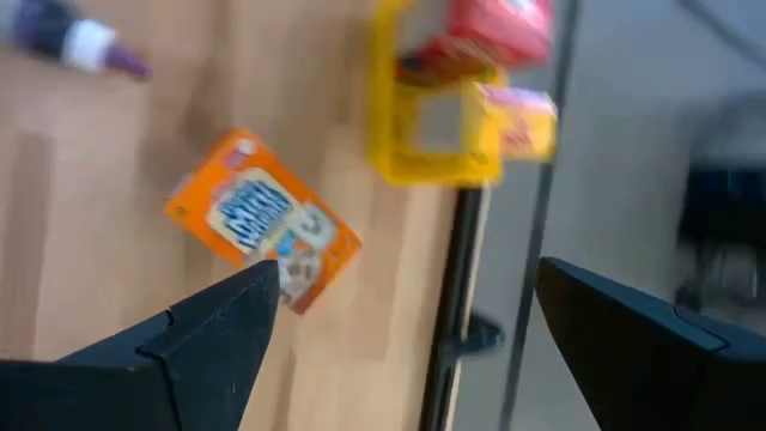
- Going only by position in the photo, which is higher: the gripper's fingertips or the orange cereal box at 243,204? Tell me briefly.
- The orange cereal box at 243,204 is higher in the photo.
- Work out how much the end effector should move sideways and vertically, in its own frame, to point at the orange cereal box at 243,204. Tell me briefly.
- It's 4.0in to the left and 1.2in down.
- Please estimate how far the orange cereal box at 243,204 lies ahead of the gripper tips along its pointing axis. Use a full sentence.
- Moving straight along its axis, the tool tip reaches the level of the orange cereal box at 243,204 after 5.7in.
